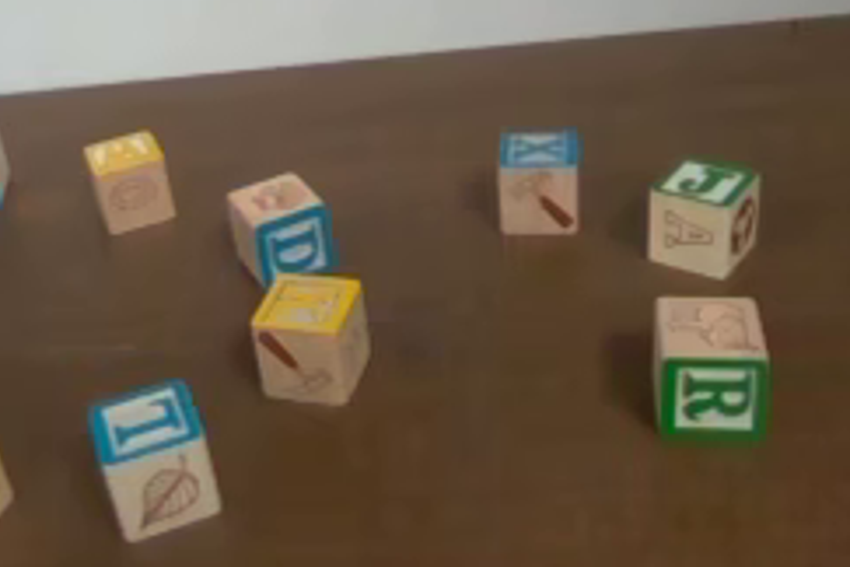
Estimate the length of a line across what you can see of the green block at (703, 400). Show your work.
Physical span ≈ 3.1 cm
Edge pixels: (659, 400), (767, 400)
Apparent span = 767 − 659 = 108 px
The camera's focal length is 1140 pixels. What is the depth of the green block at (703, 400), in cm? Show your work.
Depth = focal length × physical span ÷ apparent span = 1140 × 3.1 ÷ 108 = 32.7 cm
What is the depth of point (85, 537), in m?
0.34
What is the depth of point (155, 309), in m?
0.44
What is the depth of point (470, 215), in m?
0.47
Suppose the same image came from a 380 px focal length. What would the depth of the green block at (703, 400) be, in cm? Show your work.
Depth = focal length × physical span ÷ apparent span = 380 × 3.1 ÷ 108 = 10.9 cm
